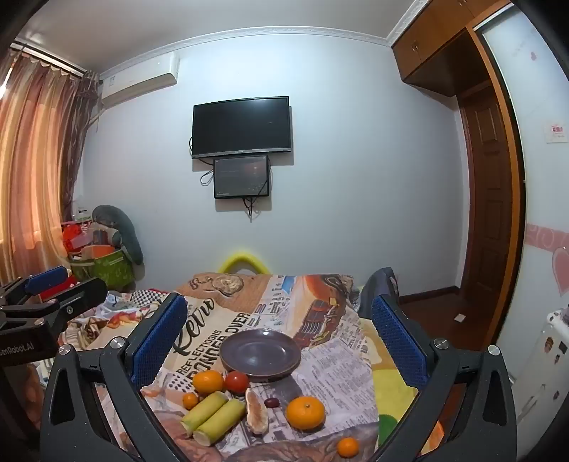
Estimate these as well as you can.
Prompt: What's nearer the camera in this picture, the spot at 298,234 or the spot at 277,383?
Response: the spot at 277,383

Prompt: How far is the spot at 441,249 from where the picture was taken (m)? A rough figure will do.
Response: 1.6 m

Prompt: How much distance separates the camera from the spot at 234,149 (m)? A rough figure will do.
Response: 1.4 m

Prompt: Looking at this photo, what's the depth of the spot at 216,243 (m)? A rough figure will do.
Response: 1.6 m

